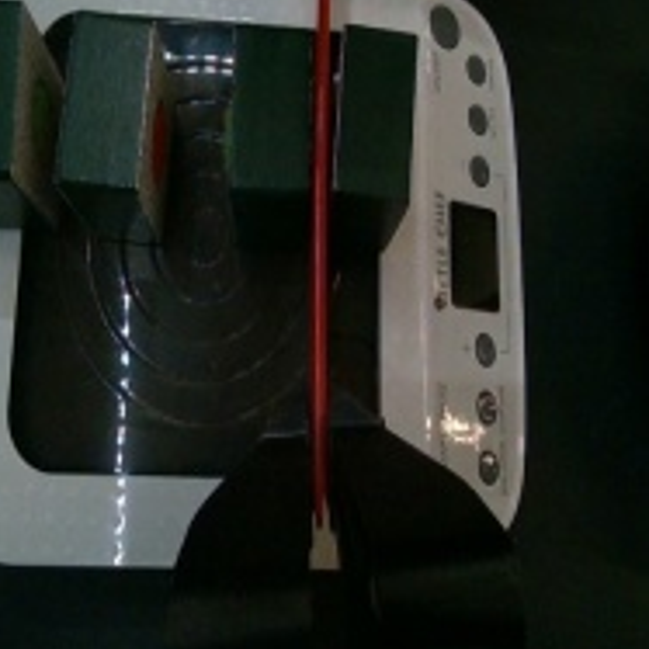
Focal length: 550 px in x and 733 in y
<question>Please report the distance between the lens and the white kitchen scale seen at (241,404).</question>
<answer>0.182 meters</answer>
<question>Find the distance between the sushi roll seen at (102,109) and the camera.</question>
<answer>0.143 meters</answer>
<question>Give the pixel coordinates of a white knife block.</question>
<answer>I can't see the white knife block here.</answer>
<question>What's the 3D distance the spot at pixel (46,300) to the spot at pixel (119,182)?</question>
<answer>0.056 meters</answer>
